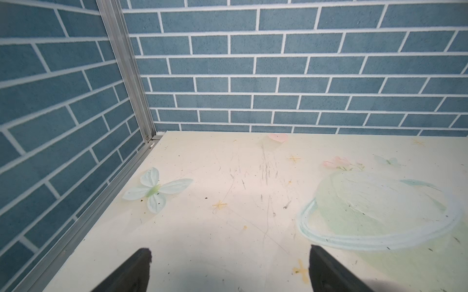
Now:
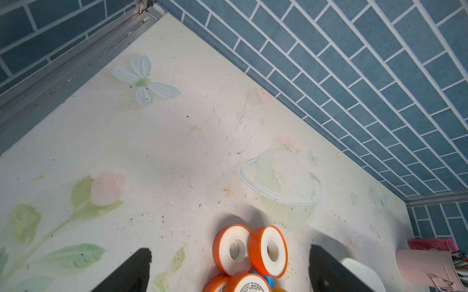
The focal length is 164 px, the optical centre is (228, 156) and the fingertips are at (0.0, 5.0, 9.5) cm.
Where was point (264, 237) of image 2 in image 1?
out of view
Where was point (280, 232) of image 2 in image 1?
out of view
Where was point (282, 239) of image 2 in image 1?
out of view
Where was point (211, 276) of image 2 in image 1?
out of view
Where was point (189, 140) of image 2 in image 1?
[216, 223]
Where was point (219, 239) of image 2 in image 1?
out of view
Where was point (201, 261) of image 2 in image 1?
out of view
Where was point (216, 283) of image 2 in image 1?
out of view
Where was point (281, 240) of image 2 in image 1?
out of view
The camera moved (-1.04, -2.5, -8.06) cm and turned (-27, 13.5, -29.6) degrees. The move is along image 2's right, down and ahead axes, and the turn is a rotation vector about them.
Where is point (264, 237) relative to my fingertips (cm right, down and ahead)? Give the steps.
Same point in image 1: out of view, so can't triangulate
Depth by eye ≈ 27.1 cm
Right of the camera ≈ 6.0 cm
Down from the camera ≈ 12.5 cm
From the fingertips = (right, down, depth) − fingertips = (6.0, 12.5, 27.1) − (0.0, 5.0, 9.5) = (6.0, 7.5, 17.6) cm
Is that point where the fingertips would close? no
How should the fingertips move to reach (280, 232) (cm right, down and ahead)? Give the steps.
Same point in image 1: out of view, so can't triangulate
Depth by eye ≈ 29.7 cm
Right of the camera ≈ 9.3 cm
Down from the camera ≈ 12.9 cm
From the fingertips = (right, down, depth) − fingertips = (9.3, 12.9, 29.7) − (0.0, 5.0, 9.5) = (9.3, 7.9, 20.2) cm
Is that point where the fingertips would close? no
